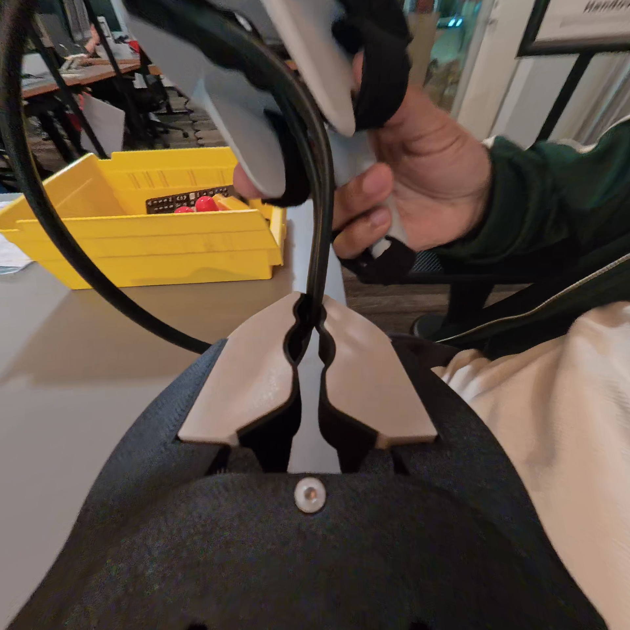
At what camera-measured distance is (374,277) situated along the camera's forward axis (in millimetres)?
165

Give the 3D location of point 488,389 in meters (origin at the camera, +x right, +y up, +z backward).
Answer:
(0.149, -0.064, -0.227)

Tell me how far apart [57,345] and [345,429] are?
36.2 cm

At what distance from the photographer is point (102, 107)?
7.642ft

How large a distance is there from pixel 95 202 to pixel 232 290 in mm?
272

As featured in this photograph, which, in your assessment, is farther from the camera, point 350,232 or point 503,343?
point 503,343

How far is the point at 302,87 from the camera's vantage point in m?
0.088

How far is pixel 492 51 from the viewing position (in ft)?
8.261

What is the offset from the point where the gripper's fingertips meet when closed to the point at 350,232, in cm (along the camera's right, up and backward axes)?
(2.2, 3.8, -0.8)

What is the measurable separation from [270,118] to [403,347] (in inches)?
4.93

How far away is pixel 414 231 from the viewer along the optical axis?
0.183m

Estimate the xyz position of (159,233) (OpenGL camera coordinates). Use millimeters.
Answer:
(-166, 88, -283)

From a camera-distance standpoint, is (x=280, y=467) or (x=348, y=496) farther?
(x=280, y=467)

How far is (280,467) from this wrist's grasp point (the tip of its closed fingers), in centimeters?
14.2

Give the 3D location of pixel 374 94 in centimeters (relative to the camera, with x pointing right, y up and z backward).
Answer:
(2.4, 9.0, -10.7)

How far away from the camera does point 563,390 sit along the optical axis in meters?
0.179

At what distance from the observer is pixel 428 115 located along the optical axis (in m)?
0.138

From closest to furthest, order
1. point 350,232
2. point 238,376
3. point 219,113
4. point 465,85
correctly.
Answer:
point 238,376, point 219,113, point 350,232, point 465,85

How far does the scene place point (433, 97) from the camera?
11.272 ft

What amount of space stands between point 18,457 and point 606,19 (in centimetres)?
101.3

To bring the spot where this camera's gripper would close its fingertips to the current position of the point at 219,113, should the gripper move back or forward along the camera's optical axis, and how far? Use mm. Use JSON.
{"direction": "back", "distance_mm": 37}

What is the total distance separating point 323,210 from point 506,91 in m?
3.263

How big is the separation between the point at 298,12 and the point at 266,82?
3.2cm

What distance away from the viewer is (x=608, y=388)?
166mm

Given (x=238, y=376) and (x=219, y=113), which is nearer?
(x=238, y=376)

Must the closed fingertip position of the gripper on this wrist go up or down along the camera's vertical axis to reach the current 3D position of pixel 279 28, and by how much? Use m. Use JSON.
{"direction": "up", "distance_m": 0.081}

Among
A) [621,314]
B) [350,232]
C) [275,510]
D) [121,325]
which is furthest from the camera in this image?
[121,325]
